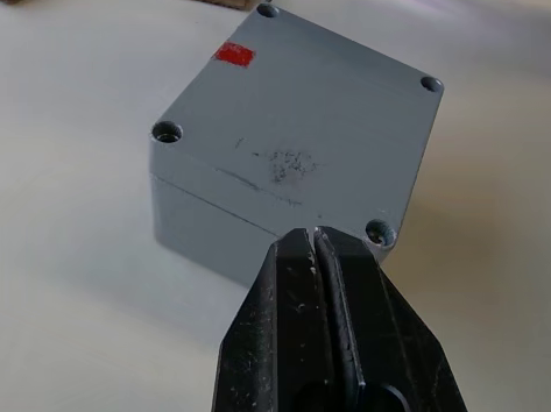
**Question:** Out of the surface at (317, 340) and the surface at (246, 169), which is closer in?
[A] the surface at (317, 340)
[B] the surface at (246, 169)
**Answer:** A

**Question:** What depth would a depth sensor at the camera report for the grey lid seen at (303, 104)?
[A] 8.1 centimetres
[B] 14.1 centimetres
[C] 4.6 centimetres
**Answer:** B

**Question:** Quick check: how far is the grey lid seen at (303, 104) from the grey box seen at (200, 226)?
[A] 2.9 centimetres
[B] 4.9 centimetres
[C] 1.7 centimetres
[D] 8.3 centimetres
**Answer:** B

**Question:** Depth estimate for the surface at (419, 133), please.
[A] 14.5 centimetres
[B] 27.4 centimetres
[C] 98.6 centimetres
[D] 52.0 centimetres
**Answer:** A

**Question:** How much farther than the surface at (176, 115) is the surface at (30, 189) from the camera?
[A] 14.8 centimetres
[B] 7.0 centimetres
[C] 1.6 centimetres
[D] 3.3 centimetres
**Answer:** D

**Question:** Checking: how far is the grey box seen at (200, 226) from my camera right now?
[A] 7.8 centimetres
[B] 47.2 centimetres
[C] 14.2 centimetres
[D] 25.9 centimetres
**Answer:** C

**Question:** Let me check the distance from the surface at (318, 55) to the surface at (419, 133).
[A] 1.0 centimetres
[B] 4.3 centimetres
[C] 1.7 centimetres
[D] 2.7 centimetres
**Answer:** B

